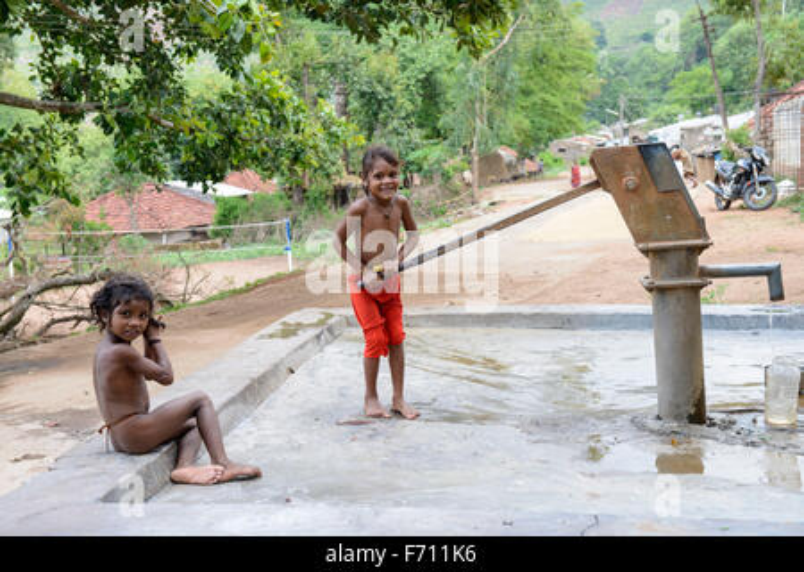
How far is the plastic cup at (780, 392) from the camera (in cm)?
339.3
